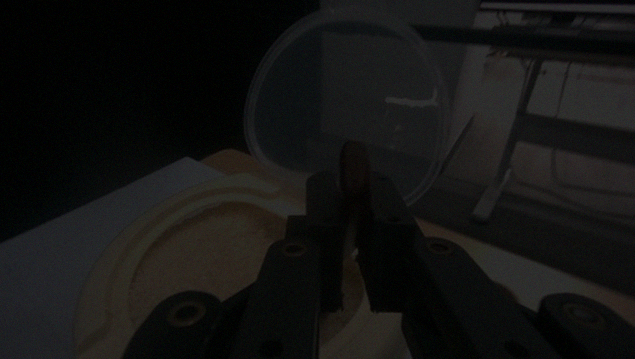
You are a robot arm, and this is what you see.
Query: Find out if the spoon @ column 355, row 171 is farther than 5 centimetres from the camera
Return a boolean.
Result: true
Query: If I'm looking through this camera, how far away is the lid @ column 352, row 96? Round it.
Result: 22 centimetres
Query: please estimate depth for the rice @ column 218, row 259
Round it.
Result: 23 centimetres
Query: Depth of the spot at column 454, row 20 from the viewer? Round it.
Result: 130 centimetres
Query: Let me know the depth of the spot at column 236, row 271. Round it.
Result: 23 centimetres
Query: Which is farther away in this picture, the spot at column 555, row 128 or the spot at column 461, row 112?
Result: the spot at column 461, row 112
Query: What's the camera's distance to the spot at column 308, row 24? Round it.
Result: 23 centimetres
